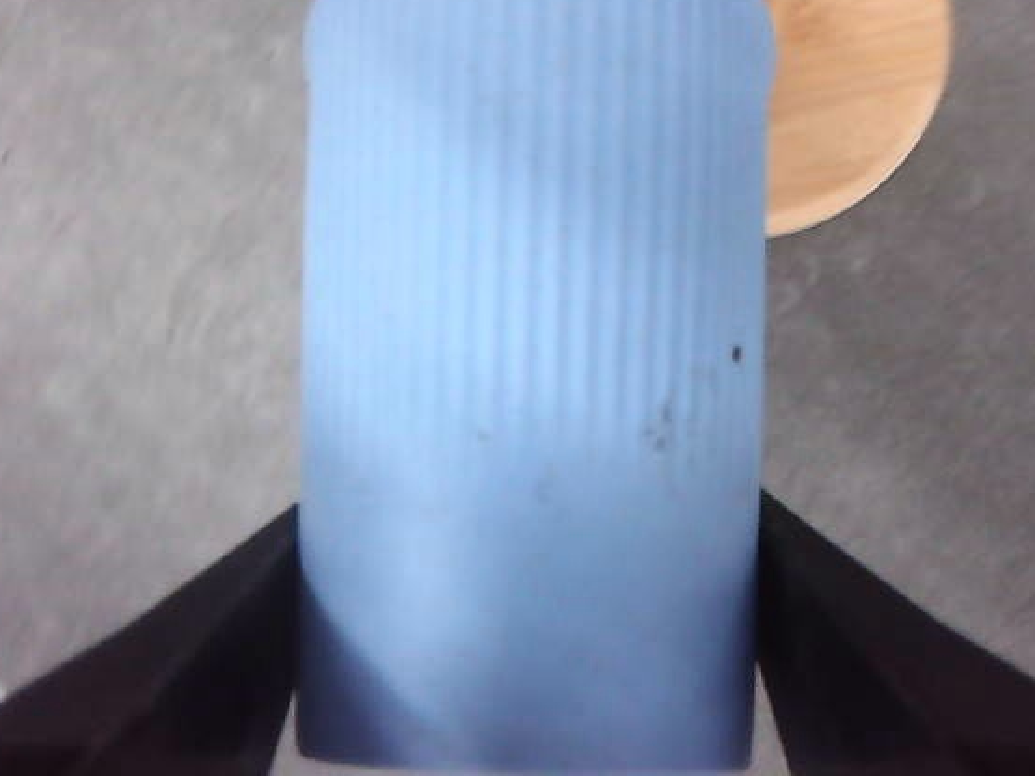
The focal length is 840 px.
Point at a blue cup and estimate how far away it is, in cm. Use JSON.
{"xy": [538, 60], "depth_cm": 8.8}
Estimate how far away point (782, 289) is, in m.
0.30
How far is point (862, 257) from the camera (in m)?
0.30
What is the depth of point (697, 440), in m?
0.09
